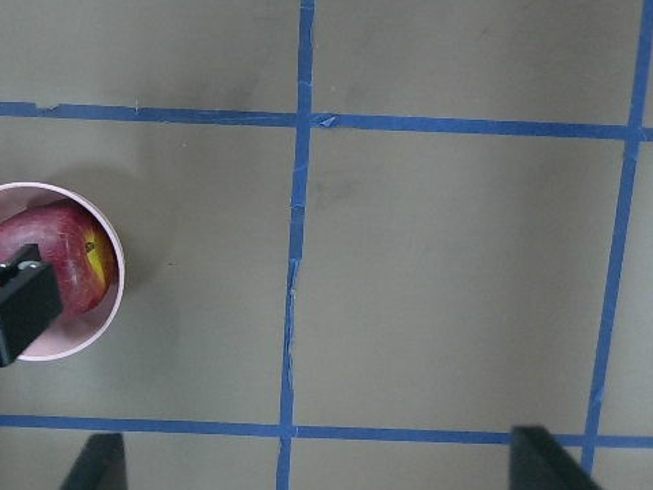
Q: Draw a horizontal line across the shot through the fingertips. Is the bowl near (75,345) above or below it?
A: above
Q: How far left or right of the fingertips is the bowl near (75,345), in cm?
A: 14 centimetres to the left
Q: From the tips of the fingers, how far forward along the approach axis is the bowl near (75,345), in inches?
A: 10 inches
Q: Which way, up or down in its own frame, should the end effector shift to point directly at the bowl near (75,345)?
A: down
